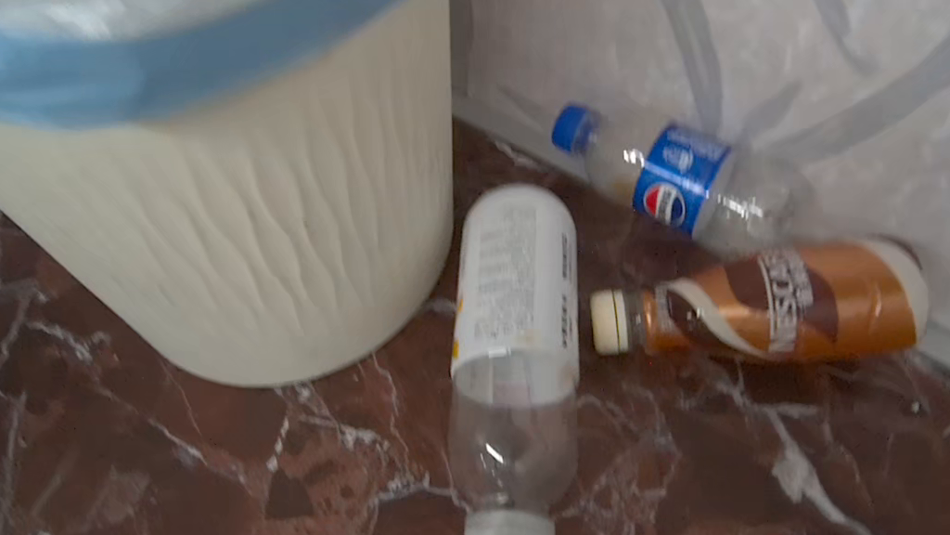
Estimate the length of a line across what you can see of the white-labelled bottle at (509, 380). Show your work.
Physical size ≈ 6.0 cm
Edge pixels: (453, 379), (576, 382)
Size in pixels = √((576 - 453)² + (382 - 379)²) = 123 px
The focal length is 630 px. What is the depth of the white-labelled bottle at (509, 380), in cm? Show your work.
Depth = focal length × physical size / size in pixels = 630 × 6.0 / 123 = 30.7 cm
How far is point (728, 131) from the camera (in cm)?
39.7
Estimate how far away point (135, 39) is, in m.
0.157
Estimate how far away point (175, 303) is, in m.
0.286
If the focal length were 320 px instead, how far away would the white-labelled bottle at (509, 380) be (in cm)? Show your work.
Depth = focal length × physical size / size in pixels = 320 × 6.0 / 123 = 15.6 cm
